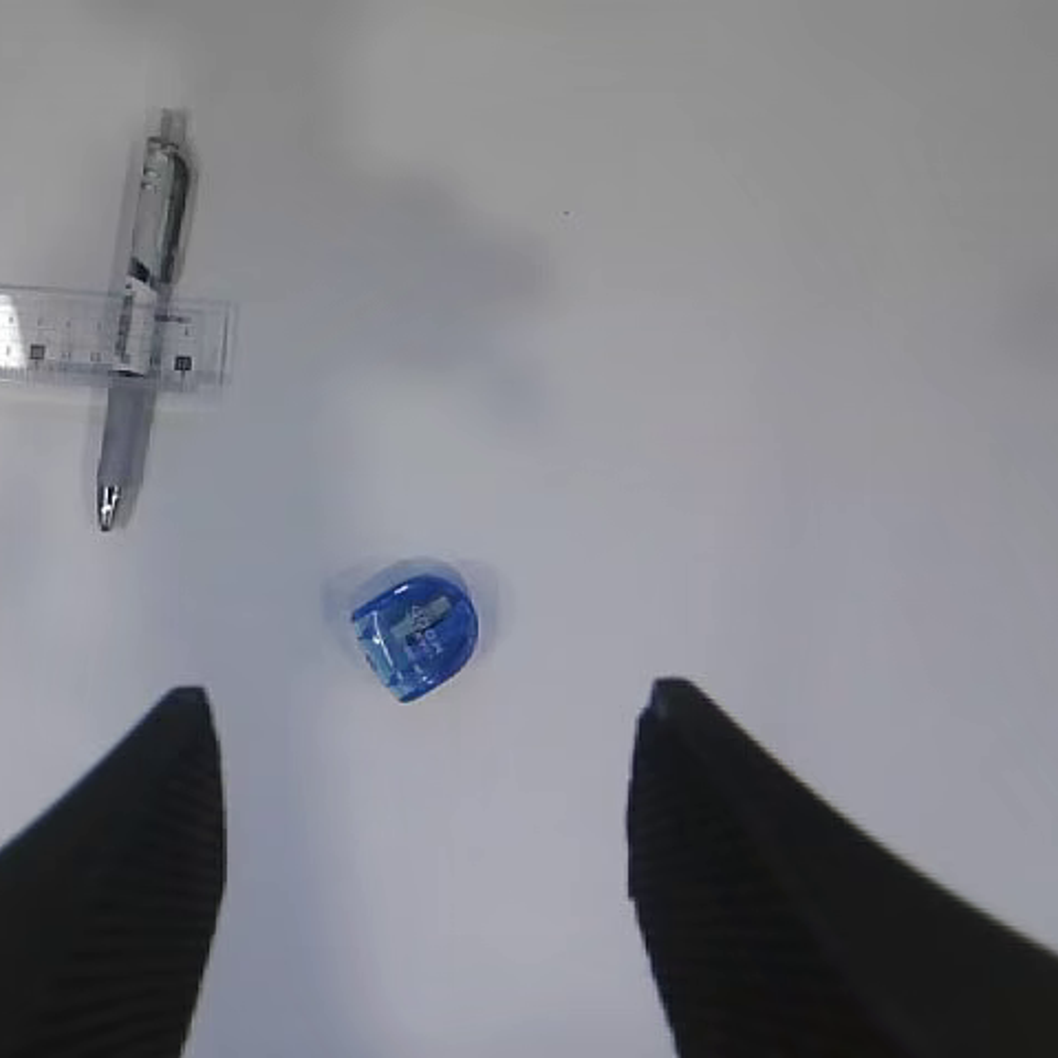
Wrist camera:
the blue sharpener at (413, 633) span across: 4.1 cm
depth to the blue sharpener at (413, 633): 36.3 cm
